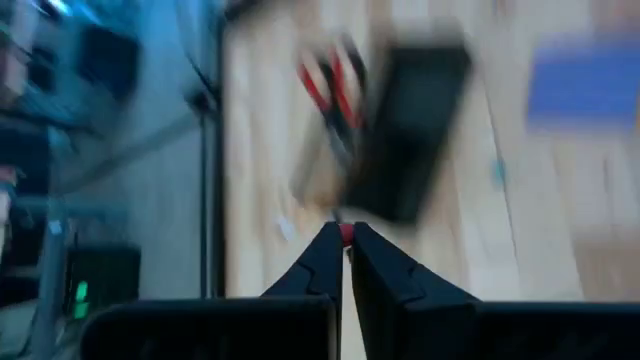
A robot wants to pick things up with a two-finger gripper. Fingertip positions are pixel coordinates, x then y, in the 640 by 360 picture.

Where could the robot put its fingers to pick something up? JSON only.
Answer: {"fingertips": [[311, 122], [365, 71]]}

